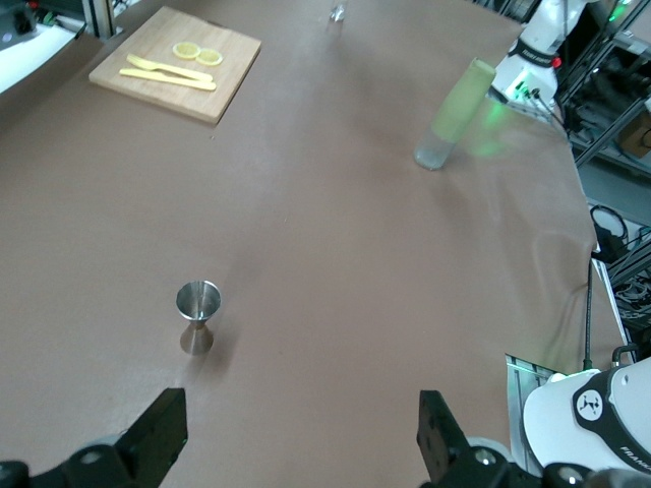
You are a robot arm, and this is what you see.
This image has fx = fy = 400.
Is the gripper to the left of the metal measuring cup seen at (198, 316) in the image?
Answer:
no
Along the direction of approach, how far does the metal measuring cup seen at (198, 316) lie ahead of the tips? Use cm.
Answer:
26.6 centimetres
